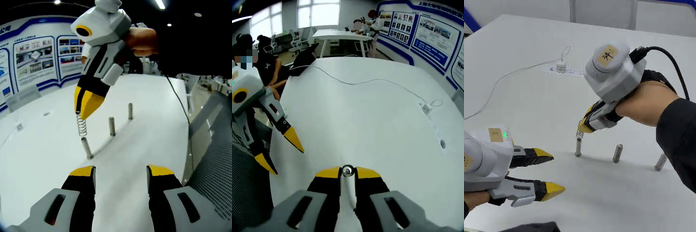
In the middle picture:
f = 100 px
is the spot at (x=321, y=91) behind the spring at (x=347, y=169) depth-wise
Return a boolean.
true
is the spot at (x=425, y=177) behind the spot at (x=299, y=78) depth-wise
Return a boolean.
false
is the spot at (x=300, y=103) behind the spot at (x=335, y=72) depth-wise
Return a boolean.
false
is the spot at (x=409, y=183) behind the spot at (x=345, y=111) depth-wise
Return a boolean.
false
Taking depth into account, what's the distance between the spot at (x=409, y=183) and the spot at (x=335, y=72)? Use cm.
Roughly 53.0 cm in a straight line.
